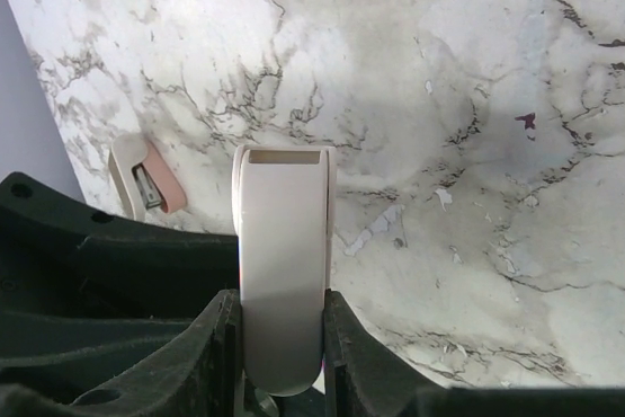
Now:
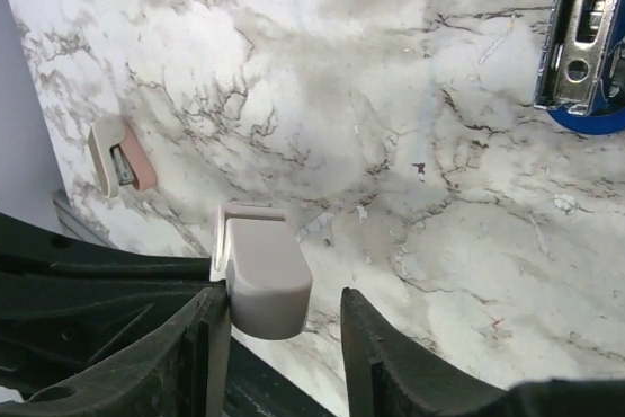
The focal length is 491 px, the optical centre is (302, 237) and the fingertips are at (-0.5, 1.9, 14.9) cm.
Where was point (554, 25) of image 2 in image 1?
out of view
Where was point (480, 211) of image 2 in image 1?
out of view
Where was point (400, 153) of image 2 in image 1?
[496, 107]
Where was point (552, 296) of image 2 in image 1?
out of view
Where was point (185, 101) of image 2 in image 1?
[209, 100]
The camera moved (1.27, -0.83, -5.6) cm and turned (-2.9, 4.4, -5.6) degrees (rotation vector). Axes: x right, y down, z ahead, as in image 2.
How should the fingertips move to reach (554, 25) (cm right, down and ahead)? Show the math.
In image 1: out of view, so can't triangulate
Depth by eye ~ 13.0 cm
Right of the camera ~ 6.8 cm
Down from the camera ~ -5.7 cm
From the fingertips = (right, down, depth) - fingertips = (6.8, -5.7, 13.0) - (-0.5, 1.9, 14.9) = (7.3, -7.6, -1.9) cm
Between the fingers? no
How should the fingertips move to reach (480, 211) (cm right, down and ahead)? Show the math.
In image 1: out of view, so can't triangulate
Depth by eye ~ 20.5 cm
Right of the camera = (x - centre x) * depth / focal length = (480 - 302) * 20.5 / 491 = 7.4 cm
Down from the camera = (y - centre y) * depth / focal length = (211 - 237) * 20.5 / 491 = -1.1 cm
From the fingertips = (right, down, depth) - fingertips = (7.4, -1.1, 20.5) - (-0.5, 1.9, 14.9) = (7.9, -3.0, 5.6) cm
Between the fingers? no
